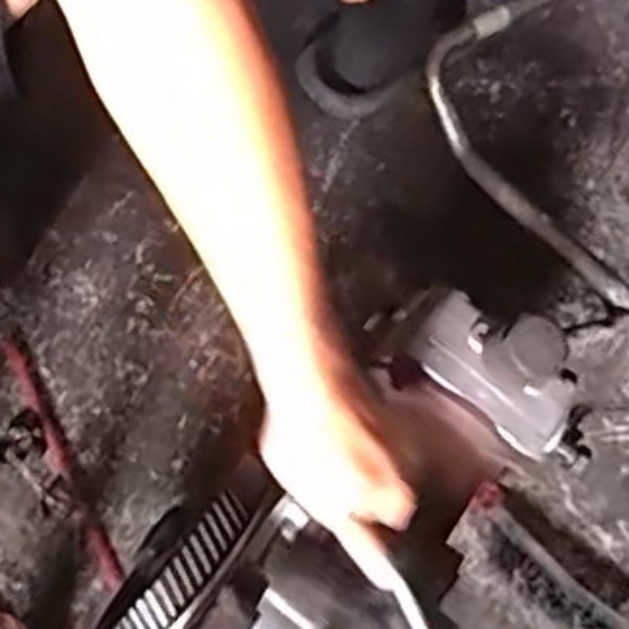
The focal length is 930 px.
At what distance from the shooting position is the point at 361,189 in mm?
886

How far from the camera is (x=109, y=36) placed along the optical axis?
0.372 metres

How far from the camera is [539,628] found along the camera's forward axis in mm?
739

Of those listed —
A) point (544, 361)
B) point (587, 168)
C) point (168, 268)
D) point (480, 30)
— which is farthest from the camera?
point (587, 168)

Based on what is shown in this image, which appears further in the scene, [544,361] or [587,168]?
[587,168]

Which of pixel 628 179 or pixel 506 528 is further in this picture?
pixel 628 179

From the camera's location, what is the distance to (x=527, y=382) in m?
0.647

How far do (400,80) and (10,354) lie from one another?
1.373ft

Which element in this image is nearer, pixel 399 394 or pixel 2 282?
pixel 399 394

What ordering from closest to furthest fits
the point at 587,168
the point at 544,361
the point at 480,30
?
1. the point at 544,361
2. the point at 480,30
3. the point at 587,168

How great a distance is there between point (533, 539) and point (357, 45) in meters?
0.449

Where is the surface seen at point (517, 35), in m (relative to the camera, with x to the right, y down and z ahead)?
(0.207, -0.284, 0.938)

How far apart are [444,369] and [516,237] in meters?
0.248

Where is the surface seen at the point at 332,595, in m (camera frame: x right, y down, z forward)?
(0.010, 0.165, 0.573)

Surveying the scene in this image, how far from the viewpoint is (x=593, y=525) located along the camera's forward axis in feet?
2.541

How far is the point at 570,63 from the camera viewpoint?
0.925 meters

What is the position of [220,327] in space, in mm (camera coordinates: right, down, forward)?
(-80, 11, 790)

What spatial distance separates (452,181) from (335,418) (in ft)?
1.431

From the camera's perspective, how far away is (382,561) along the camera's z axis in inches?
20.77

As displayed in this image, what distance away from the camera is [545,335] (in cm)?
60.9

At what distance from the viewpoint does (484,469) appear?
64.0 cm

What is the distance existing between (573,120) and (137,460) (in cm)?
51.3

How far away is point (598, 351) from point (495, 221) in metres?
0.142
